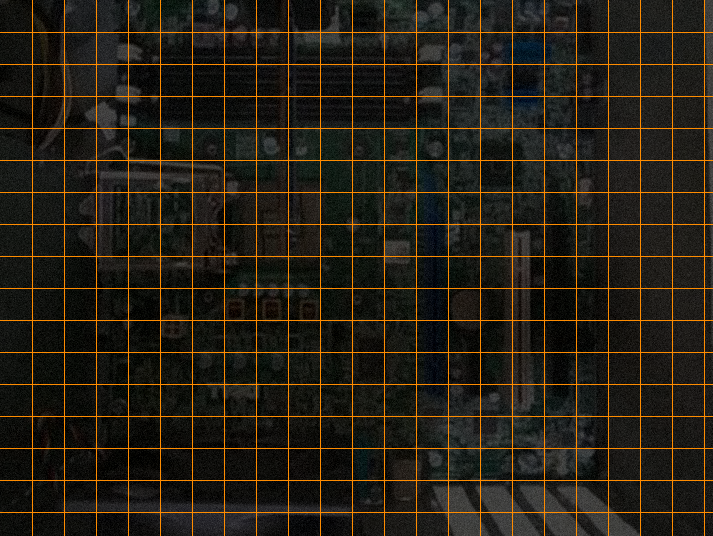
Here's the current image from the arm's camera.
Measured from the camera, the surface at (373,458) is 35.1 cm away.
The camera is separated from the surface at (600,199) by 35.2 cm.
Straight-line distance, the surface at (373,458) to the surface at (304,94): 18.3 cm.
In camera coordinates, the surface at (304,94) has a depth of 34.8 cm.
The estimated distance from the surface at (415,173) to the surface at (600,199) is 9.3 cm.
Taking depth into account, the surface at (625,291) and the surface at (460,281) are 7.7 cm apart.
